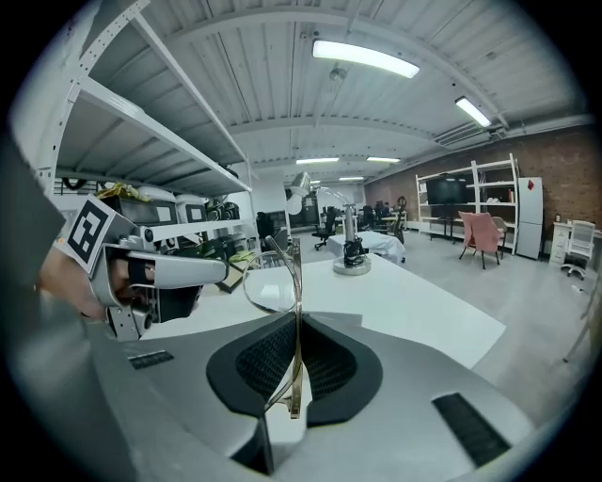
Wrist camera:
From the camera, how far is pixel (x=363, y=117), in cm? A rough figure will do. 220 centimetres from the camera.
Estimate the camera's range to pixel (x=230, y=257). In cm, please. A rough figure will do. Pixel (x=230, y=257) sits about 133 centimetres away.
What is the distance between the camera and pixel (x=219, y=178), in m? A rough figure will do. About 1.09 metres from the camera.
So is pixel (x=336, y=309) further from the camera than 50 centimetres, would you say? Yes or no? no
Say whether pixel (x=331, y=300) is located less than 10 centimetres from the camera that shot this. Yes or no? no
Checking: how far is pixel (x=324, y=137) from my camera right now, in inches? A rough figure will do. Estimated at 118 inches.
